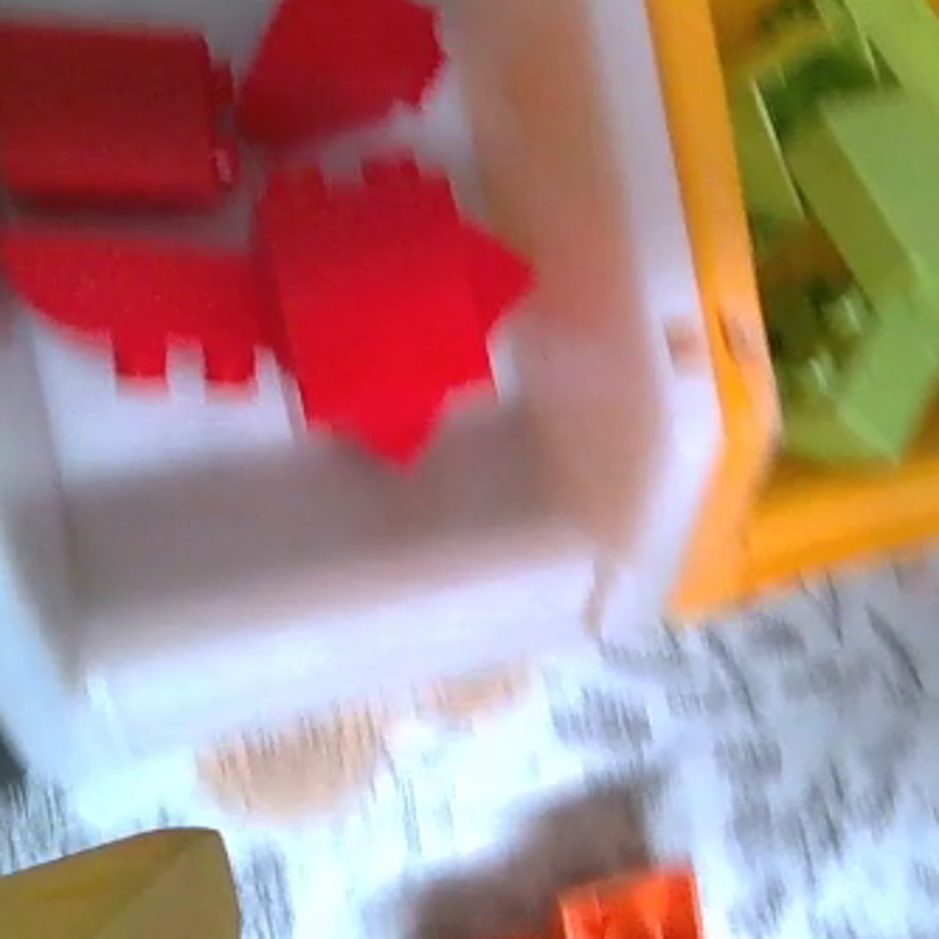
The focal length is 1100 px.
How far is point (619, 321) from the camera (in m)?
0.190
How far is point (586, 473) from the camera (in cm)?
22.0
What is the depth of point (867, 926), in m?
0.286
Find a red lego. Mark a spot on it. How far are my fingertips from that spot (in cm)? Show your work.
Where the fingertips would meet: at (632, 872), depth ≈ 9.4 cm
Red lego: at (111, 116), depth ≈ 20.5 cm
Forward = object depth - fingertip depth = 20.5 - 9.4 = 11.1 cm
Right of the fingertips ≈ -9.6 cm
Down from the fingertips ≈ -10.1 cm
Distance = √(forward² + right² + down²) = √(11.1² + (-9.6)² + (-10.1)²) = 17.8 cm
